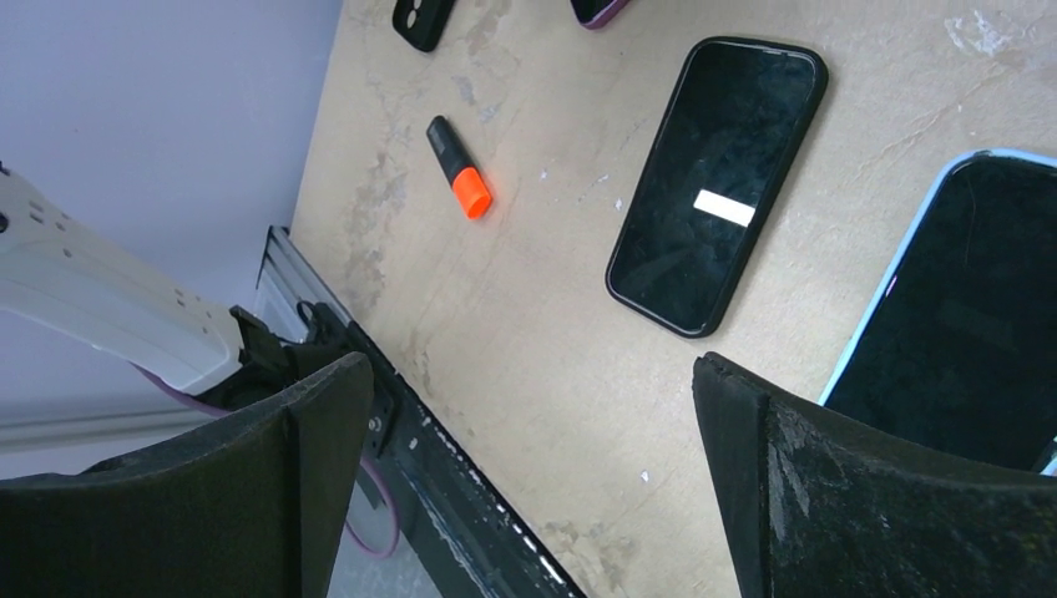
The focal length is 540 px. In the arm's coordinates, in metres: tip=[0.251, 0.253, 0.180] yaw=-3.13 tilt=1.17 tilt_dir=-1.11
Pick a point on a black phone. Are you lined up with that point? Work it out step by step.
Black phone: pixel (743, 105)
Spot straight below the gripper: (779, 358)
Offset right in the image ~ -0.007 m
Offset up in the image ~ 0.126 m
Image right, in the arm's axes = (cos(yaw), sin(yaw)) = (cos(-3.13), sin(-3.13)) = (-1.000, -0.012)
Image up, in the arm's axes = (-sin(yaw), cos(yaw)) = (0.012, -1.000)
Move = offset right * image right + offset up * image up = -0.007 * (-1.000, -0.012) + 0.126 * (0.012, -1.000) = (0.009, -0.126) m
Goal = tip + move = (0.251, 0.253) + (0.009, -0.126) = (0.260, 0.127) m
Length of the move = sqrt(0.009**2 + (-0.126)**2) = 0.126 m
Lined up (within 0.02 m)? 0.126 >= 0.02, so no
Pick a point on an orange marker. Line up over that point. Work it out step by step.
Orange marker: pixel (456, 165)
Spot straight below the gripper: (779, 358)
Offset right in the image ~ -0.236 m
Offset up in the image ~ 0.151 m
Image right, in the arm's axes = (cos(yaw), sin(yaw)) = (cos(-3.13), sin(-3.13)) = (-1.000, -0.012)
Image up, in the arm's axes = (-sin(yaw), cos(yaw)) = (0.012, -1.000)
Move = offset right * image right + offset up * image up = -0.236 * (-1.000, -0.012) + 0.151 * (0.012, -1.000) = (0.238, -0.148) m
Goal = tip + move = (0.251, 0.253) + (0.238, -0.148) = (0.489, 0.105) m
Length of the move = sqrt(0.238**2 + (-0.148)**2) = 0.280 m
Already lined up (within 0.02 m)? 0.280 >= 0.02, so no
